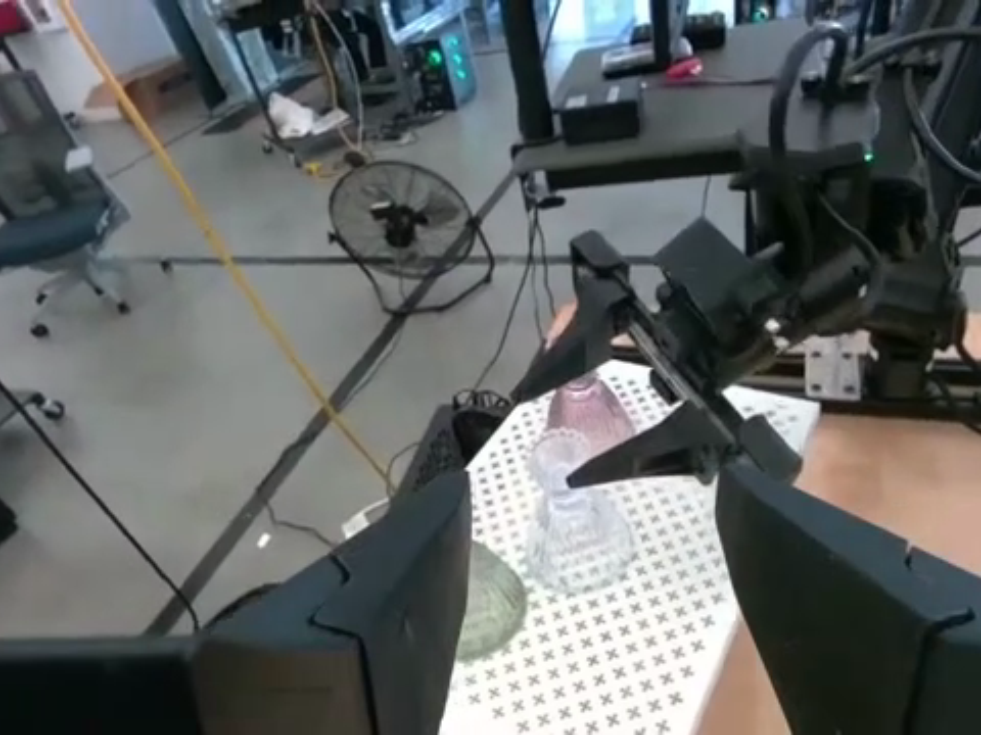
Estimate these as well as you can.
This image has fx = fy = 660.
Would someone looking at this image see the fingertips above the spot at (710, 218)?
No.
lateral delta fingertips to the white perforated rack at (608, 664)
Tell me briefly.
From here, 3.2 cm to the right.
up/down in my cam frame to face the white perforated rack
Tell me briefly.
Down in the wrist-cam view.
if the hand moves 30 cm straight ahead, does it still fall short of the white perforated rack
no
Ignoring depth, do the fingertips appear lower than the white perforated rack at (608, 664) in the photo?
No.
